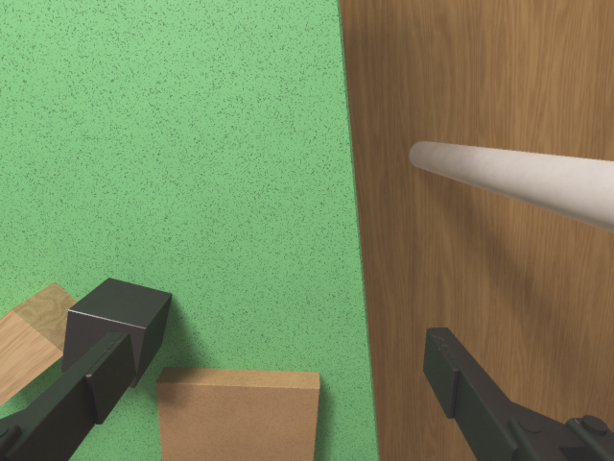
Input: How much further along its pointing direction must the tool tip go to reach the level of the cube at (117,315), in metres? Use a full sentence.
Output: Only counting the approach direction, the cube at (117,315) is forward of the fingertip plane by 0.100 metres.
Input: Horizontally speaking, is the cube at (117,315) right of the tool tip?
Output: No.
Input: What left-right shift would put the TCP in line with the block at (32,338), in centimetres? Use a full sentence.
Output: Relative to the jaws, the side-to-side position of the block at (32,338) is 17.9 centimetres to the left.
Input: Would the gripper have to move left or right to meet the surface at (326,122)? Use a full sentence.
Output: The lateral correction needed for the surface at (326,122) is to the right.
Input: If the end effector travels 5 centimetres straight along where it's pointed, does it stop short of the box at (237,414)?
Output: Yes.
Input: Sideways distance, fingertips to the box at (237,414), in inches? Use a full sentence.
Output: I need to move sideways to line up with the box at (237,414), and the move is 1.9 inches to the left.
